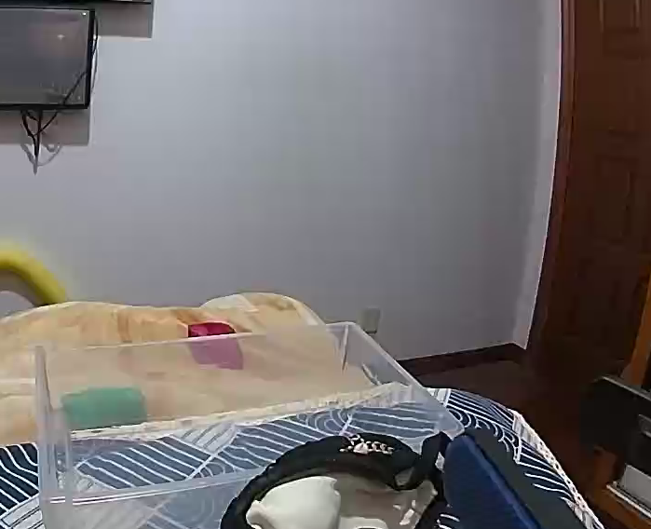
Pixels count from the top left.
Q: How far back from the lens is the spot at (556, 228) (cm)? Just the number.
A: 238.6
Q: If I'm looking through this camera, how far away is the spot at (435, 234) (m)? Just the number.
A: 2.216
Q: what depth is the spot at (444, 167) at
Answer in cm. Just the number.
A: 216.3
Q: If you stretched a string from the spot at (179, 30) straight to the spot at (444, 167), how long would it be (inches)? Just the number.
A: 43.9
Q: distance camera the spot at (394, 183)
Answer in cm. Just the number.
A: 205.9
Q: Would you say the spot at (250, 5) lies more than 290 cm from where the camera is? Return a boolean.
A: false
